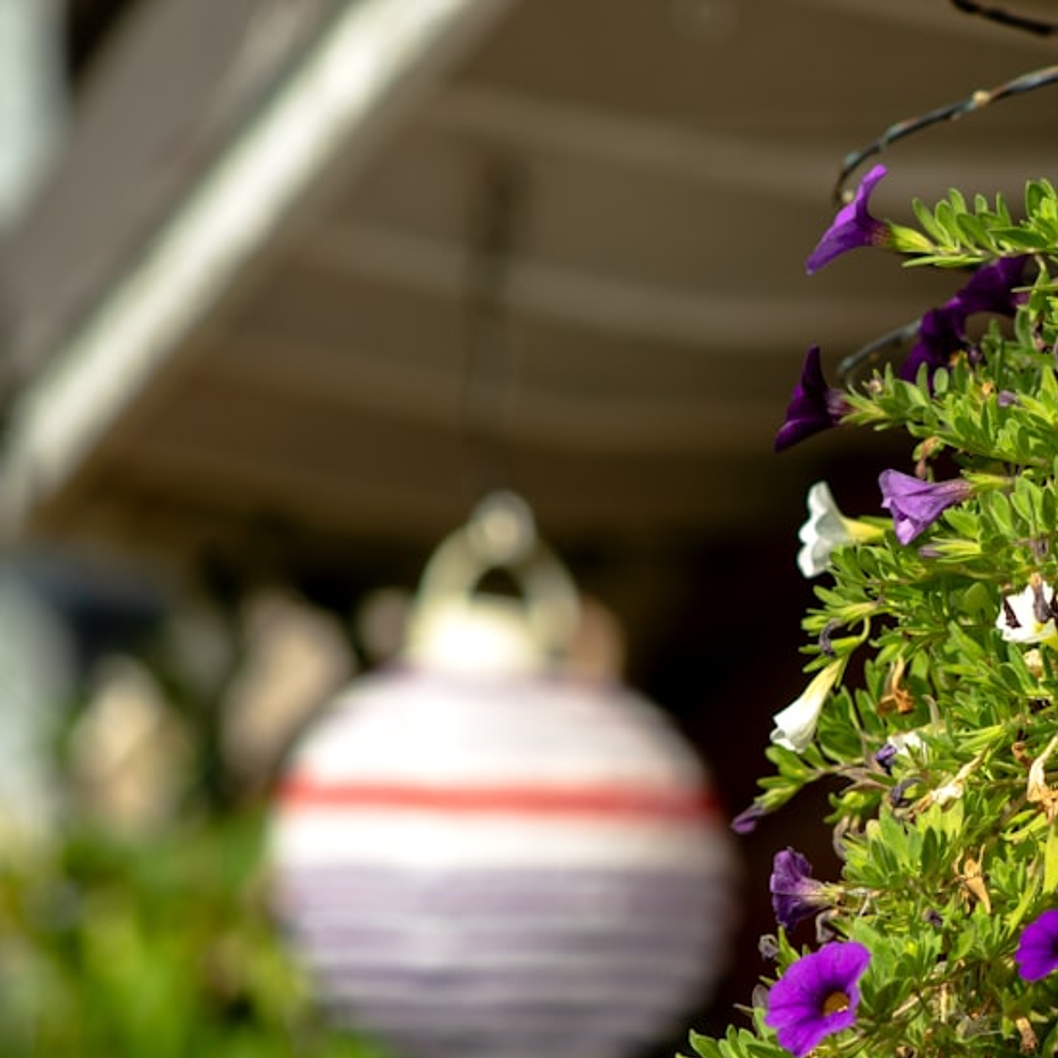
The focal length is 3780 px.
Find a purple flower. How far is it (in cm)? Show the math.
Pixel: (816, 995)
Edge pixels: (780, 1041), (858, 945)
Size in pixels = √((858 - 780)² + (1041 - 945)²) = 124 px
True size ≈ 2.7 cm
Distance = focal length × true size / size in pixels = 3780 × 2.7 / 124 = 82.3 cm
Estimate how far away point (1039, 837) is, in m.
0.828
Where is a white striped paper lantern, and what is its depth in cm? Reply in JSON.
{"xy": [501, 866], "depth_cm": 191.7}
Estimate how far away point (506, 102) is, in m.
1.942
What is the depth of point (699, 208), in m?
2.162
